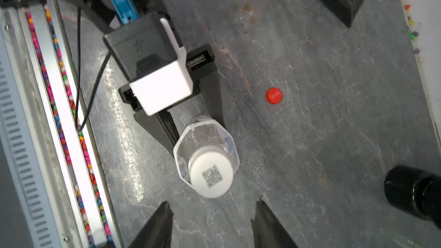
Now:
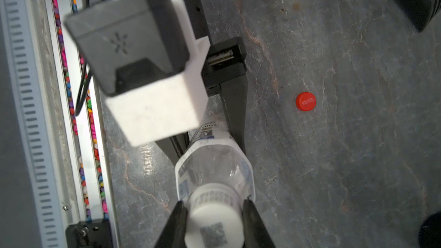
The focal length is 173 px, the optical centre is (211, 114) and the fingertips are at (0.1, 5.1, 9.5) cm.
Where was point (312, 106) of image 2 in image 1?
[280, 98]
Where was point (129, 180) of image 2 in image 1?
[128, 197]
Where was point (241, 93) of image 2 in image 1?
[216, 85]
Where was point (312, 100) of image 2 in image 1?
[279, 94]
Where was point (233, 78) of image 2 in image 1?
[207, 73]
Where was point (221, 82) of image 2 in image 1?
[199, 78]
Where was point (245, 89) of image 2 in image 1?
[218, 83]
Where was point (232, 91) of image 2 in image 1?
[209, 84]
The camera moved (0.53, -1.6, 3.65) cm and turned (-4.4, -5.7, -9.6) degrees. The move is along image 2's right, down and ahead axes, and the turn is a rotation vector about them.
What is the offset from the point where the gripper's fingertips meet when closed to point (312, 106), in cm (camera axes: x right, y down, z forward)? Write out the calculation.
Match in image 1: (280, 98)
Lens distortion: small
Without the rotation = (280, 98) rotated by (4.4, 5.7, 9.6) degrees = (304, 97)
Shift in y = 97 − 106 = -9 px, too small to triangulate
Depth ≈ 28.5 cm
Right of the camera = (x − centre x) × depth / focal length = (312 − 211) × 28.5 / 173 = 16.6 cm
Down from the camera = (y − centre y) × depth / focal length = (106 − 114) × 28.5 / 173 = -1.3 cm
From the fingertips = (right, down, depth) − fingertips = (16.6, -1.3, 28.5) − (0.1, 5.1, 9.5) = (16.5, -6.4, 19.0) cm
Between the fingers? no
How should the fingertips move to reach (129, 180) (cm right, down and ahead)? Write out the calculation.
Match in image 1: (128, 197)
Lens distortion: small, but non-square pixels can throw off triangulation
Depth ≈ 29.5 cm
Right of the camera ≈ -14.1 cm
Down from the camera ≈ 10.6 cm
From the fingertips = (right, down, depth) − fingertips = (-14.1, 10.6, 29.5) − (0.1, 5.1, 9.5) = (-14.2, 5.5, 20.0) cm
Between the fingers? no
